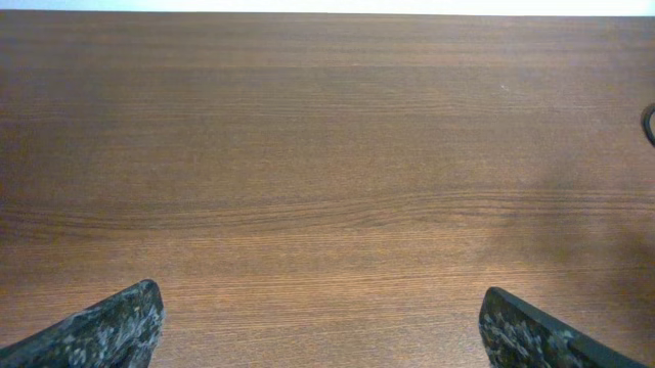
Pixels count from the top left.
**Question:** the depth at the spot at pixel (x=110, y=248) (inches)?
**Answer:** Approximately 13.9 inches.

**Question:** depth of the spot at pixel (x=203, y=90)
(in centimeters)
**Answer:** I'd say 48.1 centimeters.

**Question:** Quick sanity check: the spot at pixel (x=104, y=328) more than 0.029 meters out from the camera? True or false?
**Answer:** True

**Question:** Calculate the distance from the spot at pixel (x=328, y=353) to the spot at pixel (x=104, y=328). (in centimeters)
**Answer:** Straight line: 28.0 centimeters.

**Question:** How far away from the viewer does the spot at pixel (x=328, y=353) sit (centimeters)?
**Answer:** Around 31.3 centimeters.

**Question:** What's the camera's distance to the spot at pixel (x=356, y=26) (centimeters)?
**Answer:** The depth is 58.4 centimeters.

